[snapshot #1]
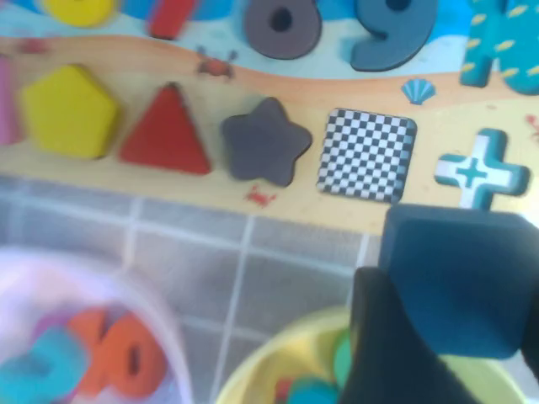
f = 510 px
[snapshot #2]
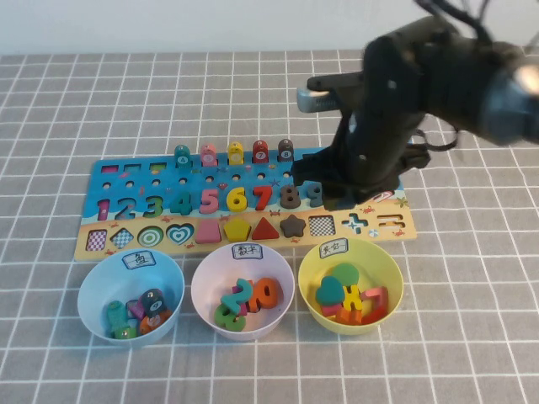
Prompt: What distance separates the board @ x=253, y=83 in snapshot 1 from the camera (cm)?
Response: 20.1

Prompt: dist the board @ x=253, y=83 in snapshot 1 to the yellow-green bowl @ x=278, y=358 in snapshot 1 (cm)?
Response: 11.7

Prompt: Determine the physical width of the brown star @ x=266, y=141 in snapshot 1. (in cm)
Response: 3.4

